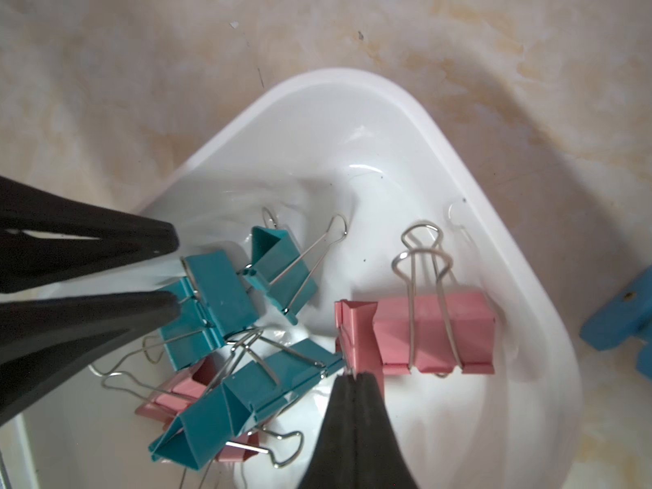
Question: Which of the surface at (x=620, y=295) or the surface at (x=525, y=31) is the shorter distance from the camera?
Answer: The surface at (x=620, y=295).

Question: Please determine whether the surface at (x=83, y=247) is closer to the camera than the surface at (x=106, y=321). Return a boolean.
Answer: False

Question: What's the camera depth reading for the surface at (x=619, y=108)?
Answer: About 120 mm.

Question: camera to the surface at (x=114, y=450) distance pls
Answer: About 178 mm.

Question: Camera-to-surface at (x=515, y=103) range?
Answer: About 137 mm.

